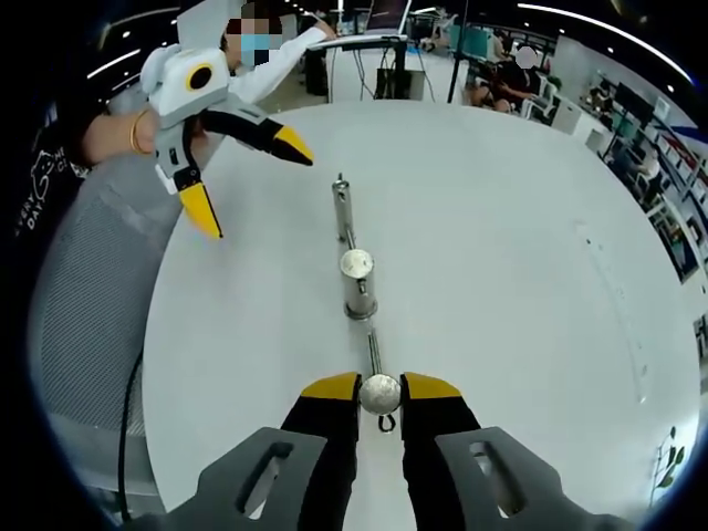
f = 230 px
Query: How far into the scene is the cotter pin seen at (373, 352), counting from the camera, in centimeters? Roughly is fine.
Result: Around 17 cm
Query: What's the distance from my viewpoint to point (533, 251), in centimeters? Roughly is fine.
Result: Around 22 cm
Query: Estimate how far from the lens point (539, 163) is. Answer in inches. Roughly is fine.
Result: Around 13 in
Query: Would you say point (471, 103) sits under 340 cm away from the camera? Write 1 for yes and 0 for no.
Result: 1
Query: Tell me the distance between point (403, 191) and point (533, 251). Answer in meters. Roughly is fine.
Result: Around 0.17 m
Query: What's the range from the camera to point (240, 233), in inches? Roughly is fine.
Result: Around 9 in
